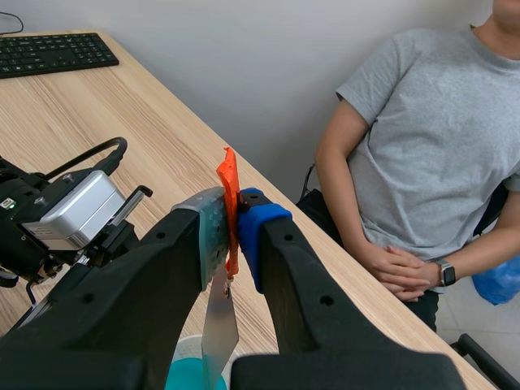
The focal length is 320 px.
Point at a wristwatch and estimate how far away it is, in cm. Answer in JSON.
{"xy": [448, 278], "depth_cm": 71.6}
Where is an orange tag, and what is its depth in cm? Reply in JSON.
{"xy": [230, 180], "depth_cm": 11.8}
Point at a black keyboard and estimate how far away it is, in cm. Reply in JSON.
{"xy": [26, 56], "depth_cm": 61.3}
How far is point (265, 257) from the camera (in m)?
0.100
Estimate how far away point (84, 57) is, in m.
0.669
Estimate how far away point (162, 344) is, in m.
0.086
